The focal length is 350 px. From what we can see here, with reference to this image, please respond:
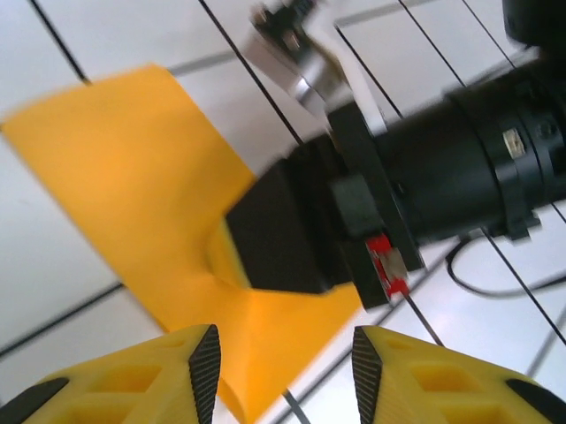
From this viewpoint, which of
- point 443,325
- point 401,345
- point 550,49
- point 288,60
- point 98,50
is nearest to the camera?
point 401,345

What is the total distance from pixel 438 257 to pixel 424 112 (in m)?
0.15

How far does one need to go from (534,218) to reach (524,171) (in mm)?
23

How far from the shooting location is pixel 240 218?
0.15m

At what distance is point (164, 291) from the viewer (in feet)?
0.57

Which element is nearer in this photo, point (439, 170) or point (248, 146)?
point (439, 170)

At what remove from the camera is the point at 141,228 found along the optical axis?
0.591 feet

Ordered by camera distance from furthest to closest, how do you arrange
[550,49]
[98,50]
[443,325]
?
[443,325] > [98,50] > [550,49]

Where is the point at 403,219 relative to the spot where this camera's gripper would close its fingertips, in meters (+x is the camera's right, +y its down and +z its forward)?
(0.037, -0.032, 0.016)

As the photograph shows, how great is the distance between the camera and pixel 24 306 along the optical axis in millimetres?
152

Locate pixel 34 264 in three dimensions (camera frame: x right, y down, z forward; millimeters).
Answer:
(-113, 23, 158)

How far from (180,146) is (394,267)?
0.14 m

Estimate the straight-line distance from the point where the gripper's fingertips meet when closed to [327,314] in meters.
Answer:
0.12

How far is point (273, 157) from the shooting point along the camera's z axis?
22.5 cm

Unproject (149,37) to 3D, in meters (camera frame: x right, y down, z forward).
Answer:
(-0.084, -0.112, 0.220)

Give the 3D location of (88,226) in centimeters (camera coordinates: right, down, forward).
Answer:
(-9.5, 0.6, 17.2)

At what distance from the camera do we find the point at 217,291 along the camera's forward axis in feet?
0.60

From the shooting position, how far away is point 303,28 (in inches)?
5.57

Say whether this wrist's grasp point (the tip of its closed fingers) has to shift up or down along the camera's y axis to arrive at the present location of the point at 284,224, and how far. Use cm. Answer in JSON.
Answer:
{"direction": "up", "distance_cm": 3.0}

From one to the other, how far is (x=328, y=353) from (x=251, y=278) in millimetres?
77

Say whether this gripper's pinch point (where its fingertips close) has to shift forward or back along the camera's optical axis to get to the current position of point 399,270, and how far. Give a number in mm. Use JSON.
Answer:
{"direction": "forward", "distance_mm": 19}

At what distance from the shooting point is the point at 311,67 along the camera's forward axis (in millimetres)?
143

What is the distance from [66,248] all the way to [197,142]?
0.09 meters

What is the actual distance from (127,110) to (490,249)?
0.28m

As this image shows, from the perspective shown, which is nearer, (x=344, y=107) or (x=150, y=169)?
(x=344, y=107)

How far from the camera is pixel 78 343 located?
6.09 inches
